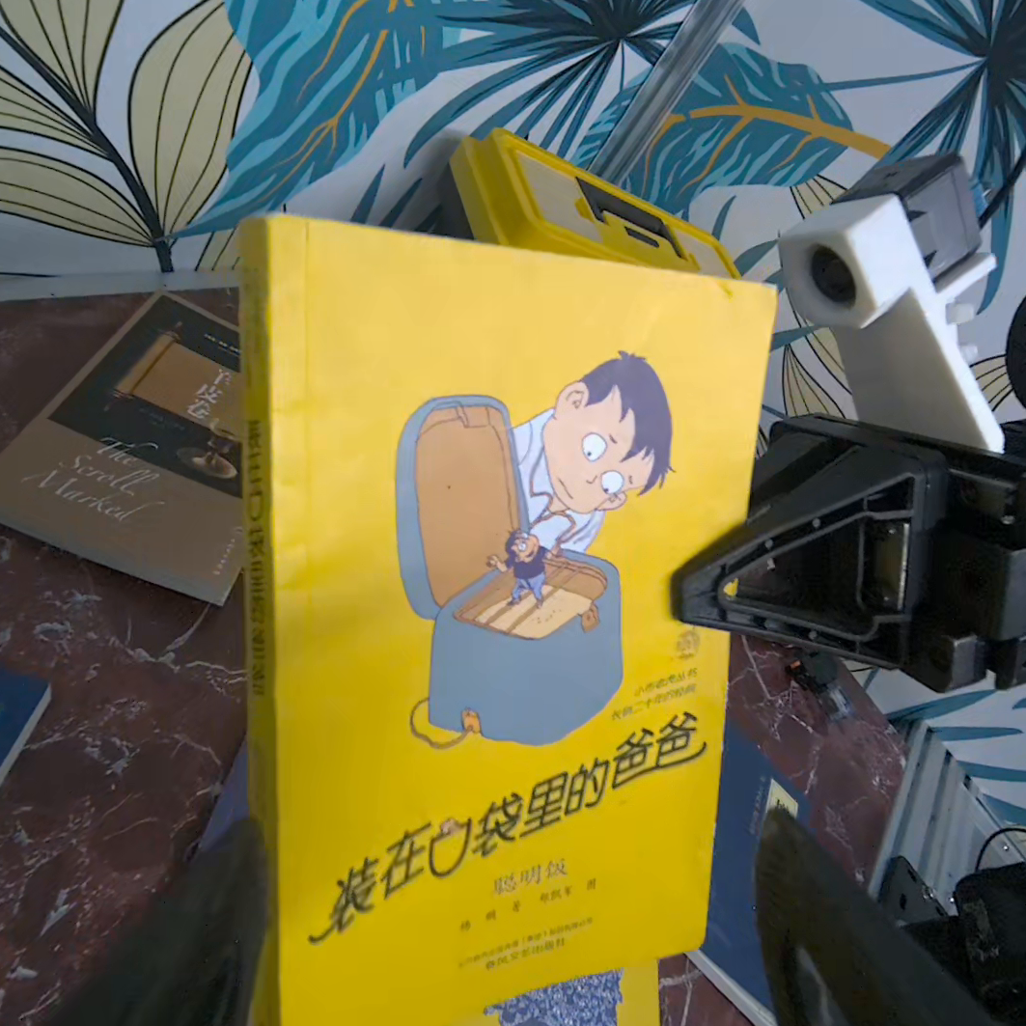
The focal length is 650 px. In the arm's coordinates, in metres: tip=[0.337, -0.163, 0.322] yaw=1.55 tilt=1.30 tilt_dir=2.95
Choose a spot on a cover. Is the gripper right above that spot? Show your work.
Cover: pixel (518, 596)
Where the gripper would land: (294, 958)
Offset right in the image ≈ 0.025 m
Offset up in the image ≈ 0.069 m
Image right, in the arm's axes = (cos(yaw), sin(yaw)) = (cos(1.55), sin(1.55)) = (0.021, 1.000)
Image up, in the arm's axes = (-sin(yaw), cos(yaw)) = (-1.000, 0.021)
Move = offset right · image right + offset up · image up = 0.025 · (0.021, 1.000) + 0.069 · (-1.000, 0.021) = (-0.068, 0.026) m
Target = tip + move = (0.337, -0.163) + (-0.068, 0.026) = (0.269, -0.137) m
Distance to move = √((-0.068)² + 0.026²) = 0.073 m
Lined up (within 0.02 m)? 0.073 ≥ 0.02, so no
